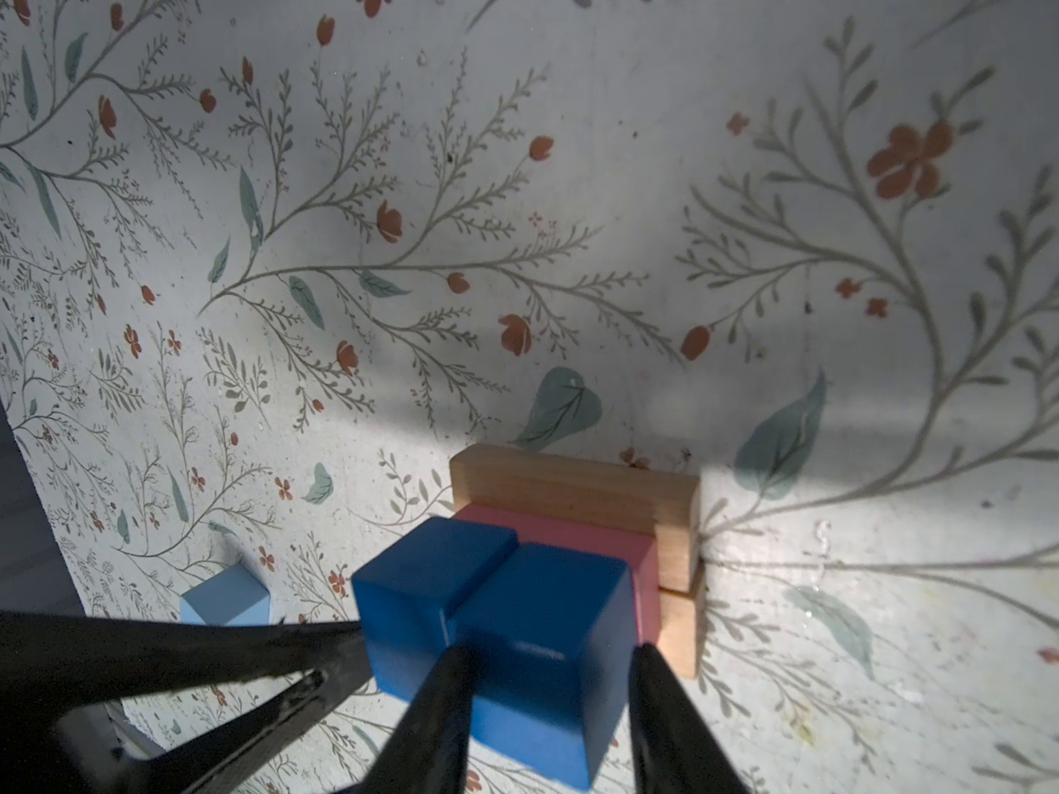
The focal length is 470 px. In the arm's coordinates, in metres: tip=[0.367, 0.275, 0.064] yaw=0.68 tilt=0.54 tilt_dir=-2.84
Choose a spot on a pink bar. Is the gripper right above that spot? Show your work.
Pink bar: pixel (601, 533)
Going straight down, the gripper lands at: (546, 669)
Offset right in the picture ~ -0.003 m
Offset up in the picture ~ 0.011 m
Picture right, in the arm's axes = (cos(yaw), sin(yaw)) = (cos(0.68), sin(0.68)) = (0.778, 0.629)
Picture up, in the arm's axes = (-sin(yaw), cos(yaw)) = (-0.629, 0.778)
Move = offset right * picture right + offset up * picture up = -0.003 * (0.778, 0.629) + 0.011 * (-0.629, 0.778) = (-0.009, 0.007) m
Goal = tip + move = (0.367, 0.275) + (-0.009, 0.007) = (0.358, 0.282) m
Length of the move = sqrt((-0.009)**2 + 0.007**2) = 0.011 m
Lined up (within 0.02 m)? 0.011 < 0.02, so yes
